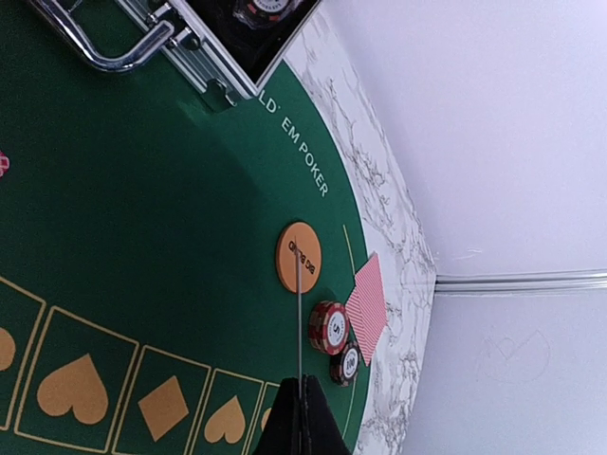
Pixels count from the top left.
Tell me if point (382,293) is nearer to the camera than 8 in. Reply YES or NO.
NO
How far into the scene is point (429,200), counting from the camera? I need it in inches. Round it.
20
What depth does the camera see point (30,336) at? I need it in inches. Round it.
3
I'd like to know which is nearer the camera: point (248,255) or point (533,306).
point (248,255)
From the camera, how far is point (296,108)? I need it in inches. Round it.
9
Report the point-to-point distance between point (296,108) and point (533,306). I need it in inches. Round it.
24
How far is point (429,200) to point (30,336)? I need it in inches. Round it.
21
